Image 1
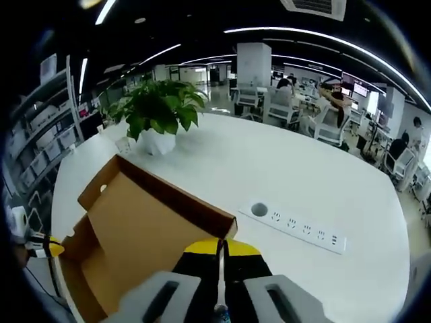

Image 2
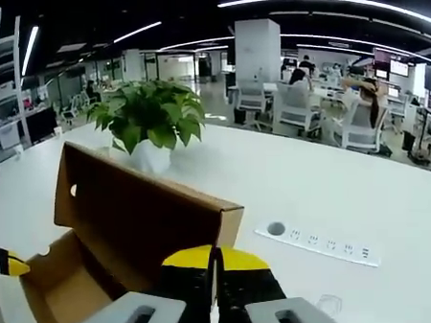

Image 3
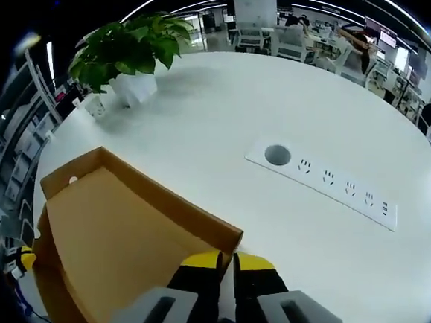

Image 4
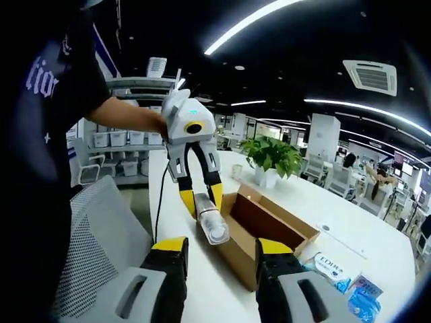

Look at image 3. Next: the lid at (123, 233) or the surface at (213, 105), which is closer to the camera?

the lid at (123, 233)

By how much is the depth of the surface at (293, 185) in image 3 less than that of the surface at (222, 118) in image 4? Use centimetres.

622.4 cm

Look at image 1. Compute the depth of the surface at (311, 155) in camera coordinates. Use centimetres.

52.1 cm

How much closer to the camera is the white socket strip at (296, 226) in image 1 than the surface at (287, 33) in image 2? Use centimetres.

472.6 cm

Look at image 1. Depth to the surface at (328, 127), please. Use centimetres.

145.9 cm

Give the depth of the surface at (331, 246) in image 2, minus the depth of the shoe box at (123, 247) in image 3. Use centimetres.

19.1 cm

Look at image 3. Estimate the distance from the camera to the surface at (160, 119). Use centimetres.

34.7 cm

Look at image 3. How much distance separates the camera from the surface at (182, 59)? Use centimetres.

74.2 cm

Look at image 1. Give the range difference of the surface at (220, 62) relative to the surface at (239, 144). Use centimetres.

407.8 cm

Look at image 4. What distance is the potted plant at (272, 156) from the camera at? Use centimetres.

73.4 cm

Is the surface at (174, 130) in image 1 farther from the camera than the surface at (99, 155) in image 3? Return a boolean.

true

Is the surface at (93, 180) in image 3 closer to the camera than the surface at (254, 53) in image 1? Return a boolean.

true

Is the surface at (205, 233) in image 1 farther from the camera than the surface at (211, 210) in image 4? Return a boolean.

false

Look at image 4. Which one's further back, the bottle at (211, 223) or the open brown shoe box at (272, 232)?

the open brown shoe box

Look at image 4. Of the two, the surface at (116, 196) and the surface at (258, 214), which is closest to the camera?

the surface at (116, 196)

